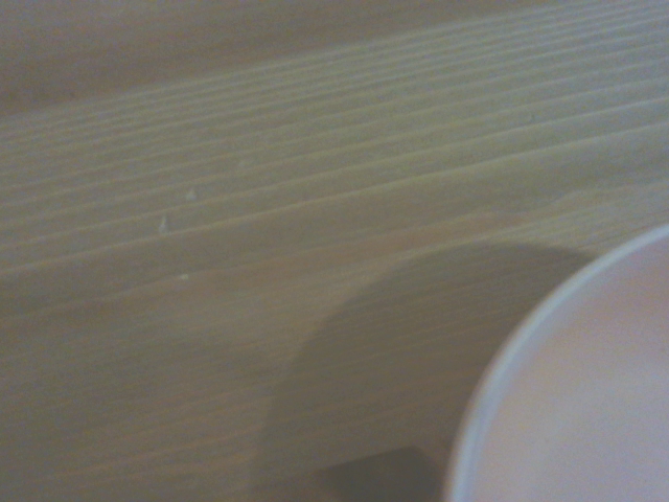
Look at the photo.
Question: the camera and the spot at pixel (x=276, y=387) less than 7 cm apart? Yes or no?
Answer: no

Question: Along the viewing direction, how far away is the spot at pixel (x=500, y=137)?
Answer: 17.6 cm

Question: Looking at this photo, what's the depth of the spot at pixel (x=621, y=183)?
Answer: 17.2 cm

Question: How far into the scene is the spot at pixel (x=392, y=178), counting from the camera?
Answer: 17.2 cm

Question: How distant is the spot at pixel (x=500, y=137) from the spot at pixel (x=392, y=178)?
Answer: 3.2 cm

